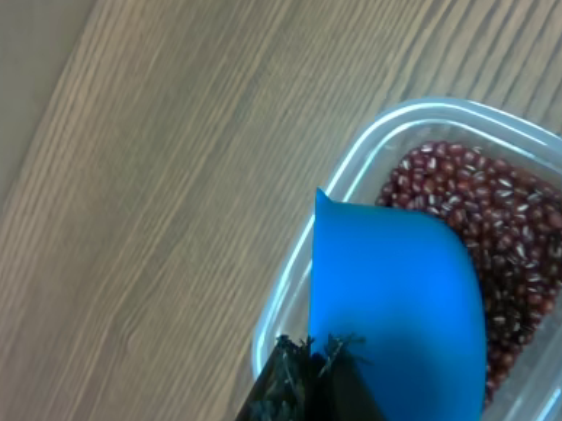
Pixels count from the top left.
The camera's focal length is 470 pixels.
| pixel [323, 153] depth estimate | 28.2 centimeters |
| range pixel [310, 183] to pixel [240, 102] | 7.5 centimeters |
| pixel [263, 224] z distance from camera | 29.8 centimeters |
